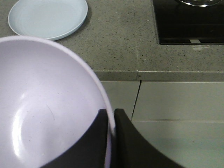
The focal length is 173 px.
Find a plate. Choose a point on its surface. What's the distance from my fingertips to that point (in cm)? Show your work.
Where the fingertips would meet: at (112, 121), depth ~ 12.0 cm
Plate: at (47, 18), depth ~ 51.1 cm
Forward = object depth - fingertip depth = 51.1 - 12.0 = 39.1 cm
Right of the fingertips ~ -19.1 cm
Down from the fingertips ~ -20.7 cm
Distance = sqrt(forward**2 + right**2 + down**2) = sqrt(39.1**2 + (-19.1)**2 + (-20.7)**2) = 48.2 cm
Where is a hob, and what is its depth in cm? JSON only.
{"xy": [189, 21], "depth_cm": 50.0}
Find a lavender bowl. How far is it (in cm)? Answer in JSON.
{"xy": [46, 105], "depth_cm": 15.9}
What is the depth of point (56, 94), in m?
0.157
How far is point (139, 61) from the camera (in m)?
0.426
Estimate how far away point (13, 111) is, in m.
0.158
